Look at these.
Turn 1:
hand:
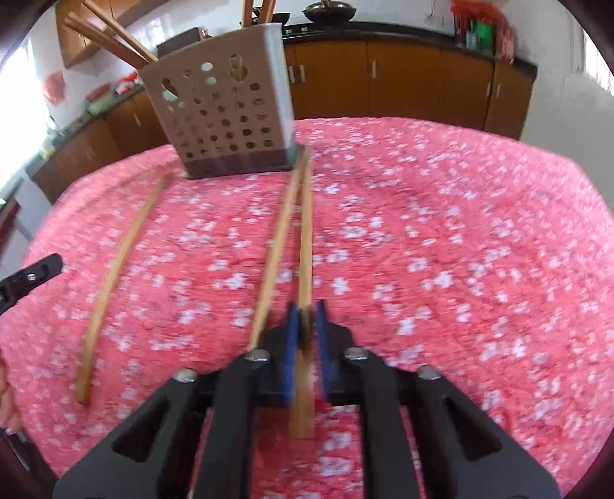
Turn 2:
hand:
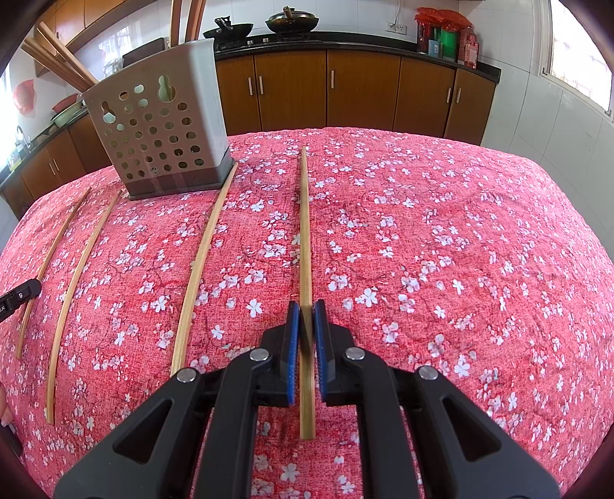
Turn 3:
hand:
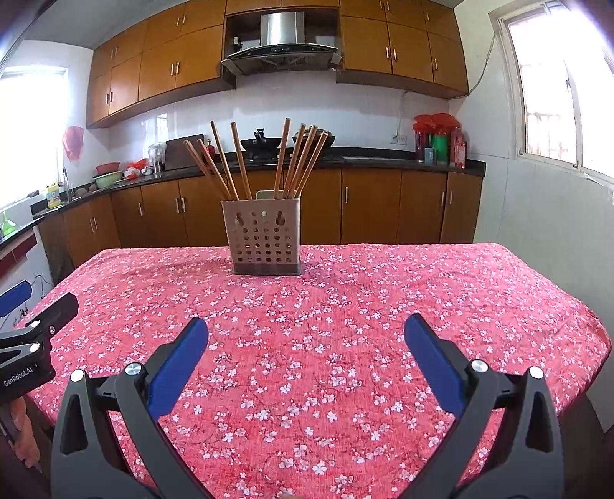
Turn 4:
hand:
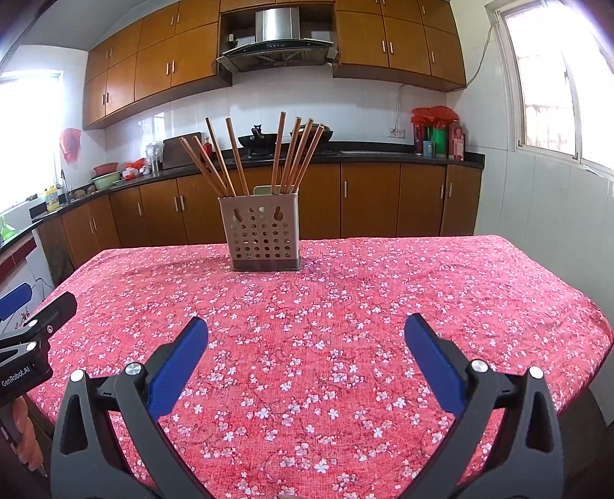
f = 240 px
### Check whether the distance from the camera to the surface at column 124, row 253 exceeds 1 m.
No.

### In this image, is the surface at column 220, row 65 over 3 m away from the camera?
No.

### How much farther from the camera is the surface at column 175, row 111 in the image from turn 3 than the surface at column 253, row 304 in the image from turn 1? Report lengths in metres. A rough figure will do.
1.61 m.

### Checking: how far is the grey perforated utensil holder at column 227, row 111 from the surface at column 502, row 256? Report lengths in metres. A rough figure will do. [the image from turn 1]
About 0.25 m.

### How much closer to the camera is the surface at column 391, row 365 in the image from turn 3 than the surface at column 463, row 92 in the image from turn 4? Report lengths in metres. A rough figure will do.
1.16 m.

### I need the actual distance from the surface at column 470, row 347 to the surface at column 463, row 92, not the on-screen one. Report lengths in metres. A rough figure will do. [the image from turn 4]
About 2.23 m.

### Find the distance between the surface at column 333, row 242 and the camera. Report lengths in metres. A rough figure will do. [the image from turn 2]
About 0.16 m.

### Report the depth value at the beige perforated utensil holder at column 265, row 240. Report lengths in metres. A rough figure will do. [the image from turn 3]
About 0.41 m.

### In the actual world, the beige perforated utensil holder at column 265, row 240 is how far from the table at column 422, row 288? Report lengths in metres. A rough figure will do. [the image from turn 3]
About 0.29 m.

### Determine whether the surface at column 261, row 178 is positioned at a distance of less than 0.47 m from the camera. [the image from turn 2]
Yes.

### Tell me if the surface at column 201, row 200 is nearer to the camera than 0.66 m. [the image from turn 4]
No.

